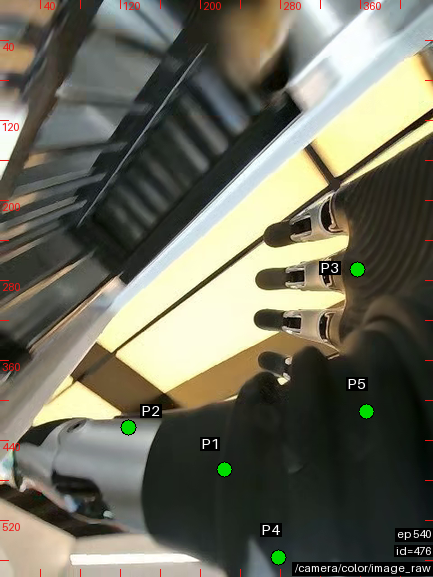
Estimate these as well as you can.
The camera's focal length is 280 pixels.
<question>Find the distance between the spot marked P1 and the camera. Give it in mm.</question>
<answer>I'd say 60 mm.</answer>
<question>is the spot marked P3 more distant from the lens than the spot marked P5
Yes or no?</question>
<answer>Yes</answer>
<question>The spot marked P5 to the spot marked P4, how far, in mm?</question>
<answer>The distance is about 31 mm.</answer>
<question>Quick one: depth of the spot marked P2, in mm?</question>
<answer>About 84 mm from the camera.</answer>
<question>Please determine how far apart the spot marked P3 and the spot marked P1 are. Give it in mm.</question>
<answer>The distance is about 60 mm.</answer>
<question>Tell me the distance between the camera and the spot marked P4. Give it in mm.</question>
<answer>Somewhere near 51 mm.</answer>
